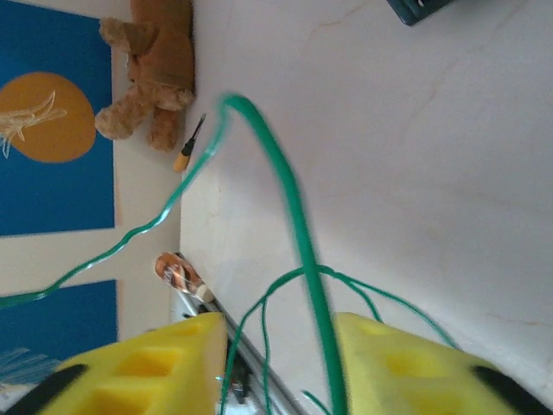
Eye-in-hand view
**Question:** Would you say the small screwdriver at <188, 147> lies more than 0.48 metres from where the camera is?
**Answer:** Yes

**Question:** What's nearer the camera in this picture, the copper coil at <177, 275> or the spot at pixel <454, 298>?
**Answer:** The spot at pixel <454, 298>

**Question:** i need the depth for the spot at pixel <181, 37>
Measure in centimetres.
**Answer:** Roughly 59.5 centimetres

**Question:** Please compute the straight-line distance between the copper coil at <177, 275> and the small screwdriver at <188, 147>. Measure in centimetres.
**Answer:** Roughly 25.2 centimetres

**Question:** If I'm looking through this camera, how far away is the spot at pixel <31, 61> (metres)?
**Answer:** Roughly 0.588 metres

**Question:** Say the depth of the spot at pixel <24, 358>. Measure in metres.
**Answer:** Roughly 0.719 metres

